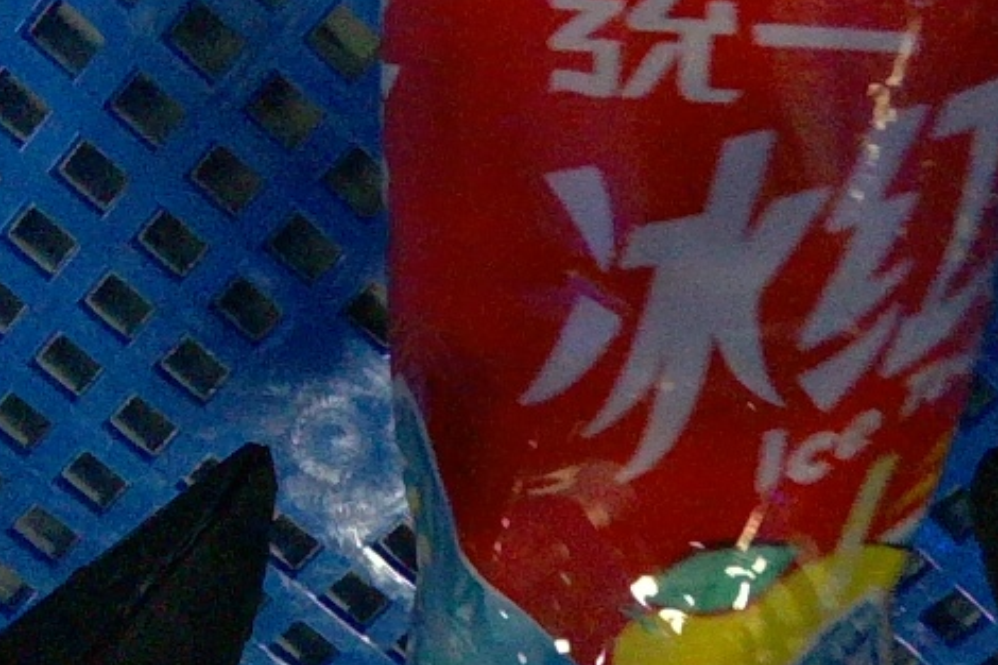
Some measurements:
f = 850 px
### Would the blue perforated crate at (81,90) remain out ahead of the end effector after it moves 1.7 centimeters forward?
Yes.

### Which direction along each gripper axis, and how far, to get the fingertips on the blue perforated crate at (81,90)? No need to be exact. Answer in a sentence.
Go 7 centimeters to the left, 4 centimeters up and 4 centimeters forward.

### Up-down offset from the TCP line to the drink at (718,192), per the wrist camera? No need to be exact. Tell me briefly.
Estimate: 5 centimeters up.

